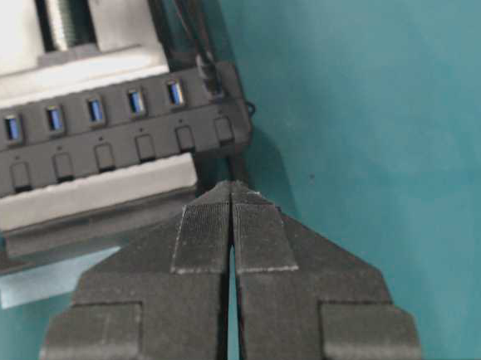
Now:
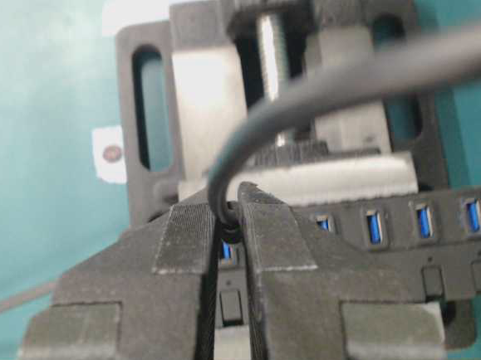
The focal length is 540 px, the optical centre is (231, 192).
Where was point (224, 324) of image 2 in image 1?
[17, 189]
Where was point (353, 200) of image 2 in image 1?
[117, 83]
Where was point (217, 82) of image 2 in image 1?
[15, 14]
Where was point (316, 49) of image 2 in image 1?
out of view
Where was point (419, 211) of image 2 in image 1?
[170, 86]
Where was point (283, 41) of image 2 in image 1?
out of view
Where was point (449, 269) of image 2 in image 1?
[196, 126]
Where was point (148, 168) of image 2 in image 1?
out of view
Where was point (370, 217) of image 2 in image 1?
[131, 95]
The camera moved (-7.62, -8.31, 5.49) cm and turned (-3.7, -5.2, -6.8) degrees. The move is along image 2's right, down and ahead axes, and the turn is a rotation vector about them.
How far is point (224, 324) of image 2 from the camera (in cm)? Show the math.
Same point in image 1: (17, 189)
Lens distortion: small
Without the rotation = (17, 189) rotated by (3.7, 5.2, 6.8) degrees = (75, 133)
Shift in y = 133 - 324 = -191 px
Pixels from centre = 133 - 192 = -59 px
Depth = (focal length × move down - pixels from centre × move ahead) / shift = (540 × (-8.31) - (-59) × 5.49) / (-191) = (-4487.4 - (-323.91)) / (-191) = -4163.49 / (-191) = 21.8 cm
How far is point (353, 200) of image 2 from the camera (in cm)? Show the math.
Same point in image 1: (117, 83)
Lens distortion: small
Without the rotation = (117, 83) rotated by (3.7, 5.2, 6.8) degrees = (182, 38)
Shift in x = 182 - 353 = -171 px
Pixels from centre = 182 - 231 = -49 px
Depth = (focal length × move right - pixels from centre × move ahead) / shift = (540 × (-7.62) - (-49) × 5.49) / (-171) = (-4114.8 - (-269.01)) / (-171) = -3845.79 / (-171) = 22.5 cm
